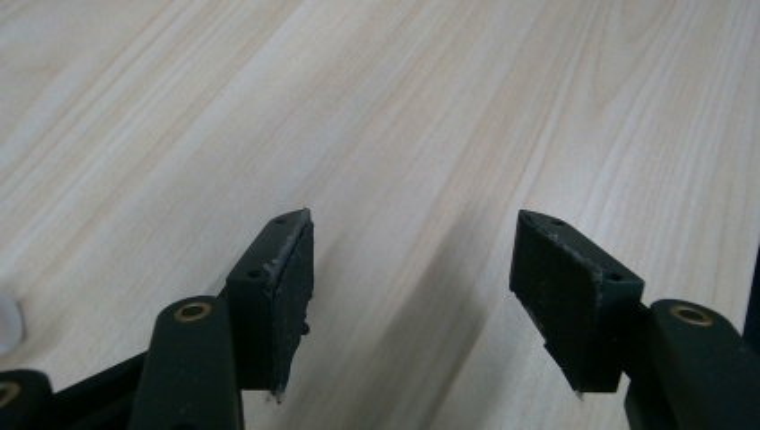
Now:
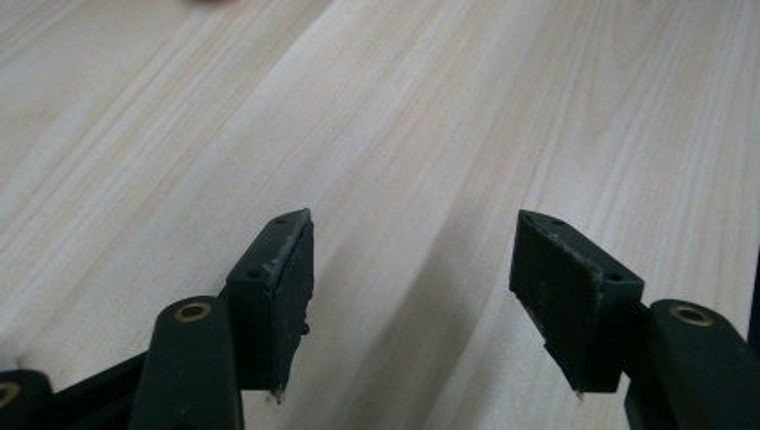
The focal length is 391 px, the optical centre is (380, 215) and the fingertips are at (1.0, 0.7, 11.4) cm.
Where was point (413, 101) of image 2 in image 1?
[417, 64]
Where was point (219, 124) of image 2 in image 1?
[220, 84]
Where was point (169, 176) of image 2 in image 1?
[170, 132]
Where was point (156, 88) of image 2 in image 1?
[161, 46]
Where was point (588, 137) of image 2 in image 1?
[593, 107]
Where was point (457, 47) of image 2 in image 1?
[463, 15]
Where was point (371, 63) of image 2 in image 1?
[375, 30]
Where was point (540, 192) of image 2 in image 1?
[542, 159]
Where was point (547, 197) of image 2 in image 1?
[549, 165]
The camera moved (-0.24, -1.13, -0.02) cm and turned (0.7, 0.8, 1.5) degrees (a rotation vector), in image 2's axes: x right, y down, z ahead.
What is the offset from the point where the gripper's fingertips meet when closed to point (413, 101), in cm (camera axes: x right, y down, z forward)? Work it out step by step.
In image 1: (417, 64)
Lens distortion: small
With the camera's turn undone = (417, 64) rotated by (-0.7, -0.8, -1.5) degrees = (407, 69)
Parallax in y = 69 − 101 = -32 px
Pixels from centre = 69 − 215 = -146 px
Depth = (focal length × move down − pixels from centre × move ahead) / parallax = (391 × (-1.13) − (-146) × (-0.02)) / (-32) = (-441.83 − 2.92) / (-32) = -444.75 / (-32) = 13.9 cm
Right of the camera = (x − centre x) × depth / focal length = (413 − 380) × 13.9 / 391 = 1.2 cm
Down from the camera = (y − centre y) × depth / focal length = (101 − 215) × 13.9 / 391 = -4.1 cm
Offset = (right, down, depth) − fingertips = (1.2, -4.1, 13.9) − (1.0, 0.7, 11.4) = (0.2, -4.8, 2.5) cm
Between the fingers? no
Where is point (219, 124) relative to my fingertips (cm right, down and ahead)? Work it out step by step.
In image 1: (220, 84)
Lens distortion: small
With the camera's turn undone = (220, 84) rotated by (-0.7, -0.8, -1.5) degrees = (211, 93)
Parallax in y = 93 − 124 = -31 px
Pixels from centre = 93 − 215 = -122 px
Depth = (focal length × move down − pixels from centre × move ahead) / parallax = (391 × (-1.13) − (-122) × (-0.02)) / (-31) = (-441.83 − 2.44) / (-31) = -444.27 / (-31) = 14.3 cm
Right of the camera = (x − centre x) × depth / focal length = (219 − 380) × 14.3 / 391 = -5.9 cm
Down from the camera = (y − centre y) × depth / focal length = (124 − 215) × 14.3 / 391 = -3.3 cm
Offset = (right, down, depth) − fingertips = (-5.9, -3.3, 14.3) − (1.0, 0.7, 11.4) = (-6.9, -4.0, 2.9) cm
Between the fingers? no
